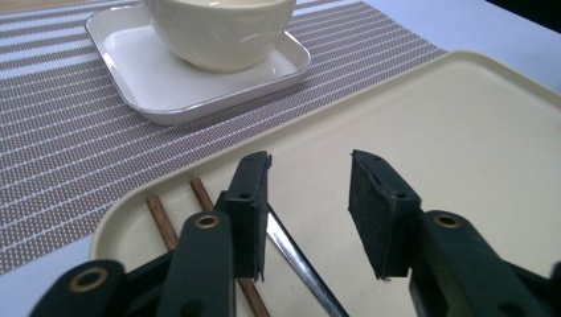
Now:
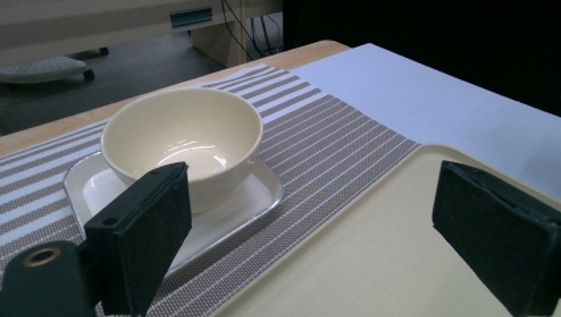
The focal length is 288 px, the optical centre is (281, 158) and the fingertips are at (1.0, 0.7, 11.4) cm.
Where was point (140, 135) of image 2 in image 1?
out of view
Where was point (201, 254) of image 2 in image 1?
[211, 104]
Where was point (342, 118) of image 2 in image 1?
[375, 22]
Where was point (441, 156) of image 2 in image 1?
[472, 65]
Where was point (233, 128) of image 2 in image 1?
out of view
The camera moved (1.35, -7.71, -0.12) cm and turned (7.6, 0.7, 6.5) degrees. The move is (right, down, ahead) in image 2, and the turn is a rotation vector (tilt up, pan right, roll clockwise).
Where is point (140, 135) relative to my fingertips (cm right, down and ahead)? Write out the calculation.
Same point in image 1: out of view, so can't triangulate
Estimated depth ≈ 24.6 cm
Right of the camera = (x − centre x) × depth / focal length = (140 − 281) × 24.6 / 288 = -12.0 cm
Down from the camera = (y − centre y) × depth / focal length = (135 − 158) × 24.6 / 288 = -2.0 cm
Offset = (right, down, depth) − fingertips = (-12.0, -2.0, 24.6) − (1.0, 0.7, 11.4) = (-13.0, -2.7, 13.2) cm
Between the fingers? no
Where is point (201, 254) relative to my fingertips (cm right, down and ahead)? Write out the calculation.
Same point in image 1: (211, 104)
Lens distortion: small
Corrected for the turn = (211, 104) rotated by (-7.6, -0.7, -6.5) degrees = (205, 151)
Disparity in y = 151 − 254 = -103 px
Pixels from centre = 151 − 158 = -7 px
Depth = (focal length × move down − pixels from centre × move ahead) / disparity = (288 × (-7.71) − (-7) × (-0.12)) / (-103) = (-2220.48 − 0.84) / (-103) = -2221.32 / (-103) = 21.6 cm
Right of the camera = (x − centre x) × depth / focal length = (201 − 281) × 21.6 / 288 = -6.0 cm
Down from the camera = (y − centre y) × depth / focal length = (254 − 158) × 21.6 / 288 = 7.2 cm
Offset = (right, down, depth) − fingertips = (-6.0, 7.2, 21.6) − (1.0, 0.7, 11.4) = (-7.0, 6.5, 10.2) cm
Between the fingers? no
